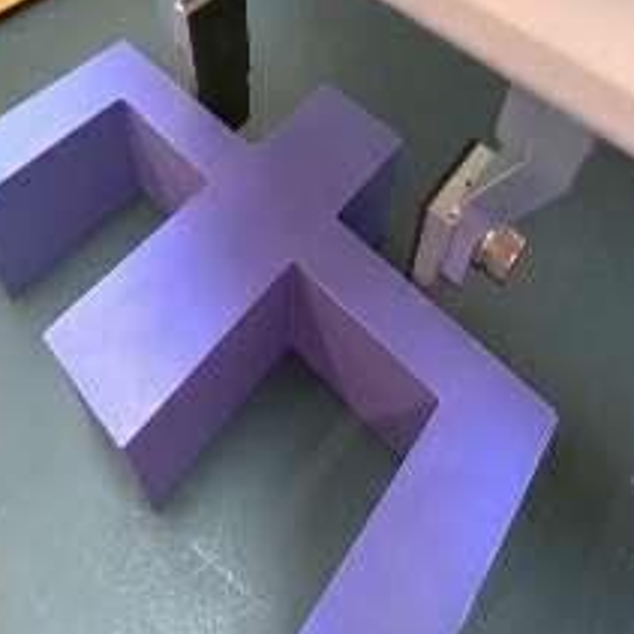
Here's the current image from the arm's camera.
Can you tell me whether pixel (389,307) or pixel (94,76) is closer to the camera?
Pixel (389,307)
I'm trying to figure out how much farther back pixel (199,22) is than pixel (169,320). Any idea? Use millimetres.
32 mm
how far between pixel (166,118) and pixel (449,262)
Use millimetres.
87 mm
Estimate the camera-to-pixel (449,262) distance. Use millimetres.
118 mm
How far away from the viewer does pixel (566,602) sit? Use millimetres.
116 mm
